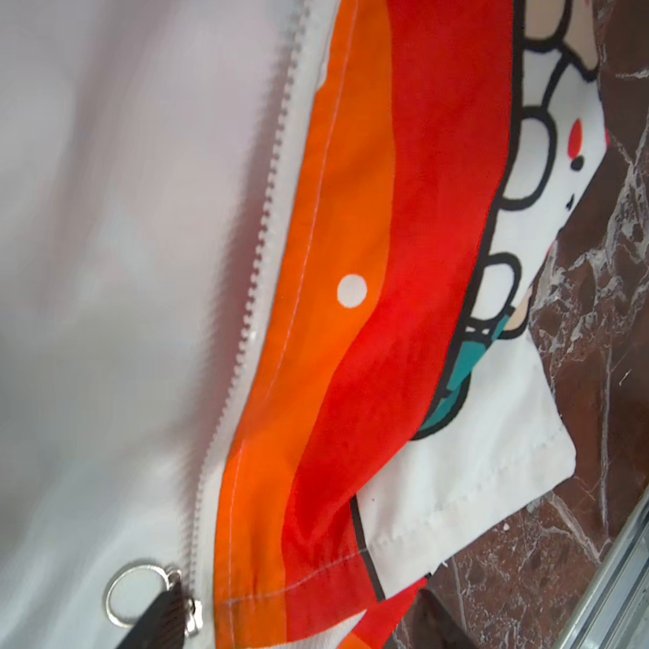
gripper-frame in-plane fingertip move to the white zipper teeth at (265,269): left by 1cm / up by 6cm
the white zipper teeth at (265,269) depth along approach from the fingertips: 5cm
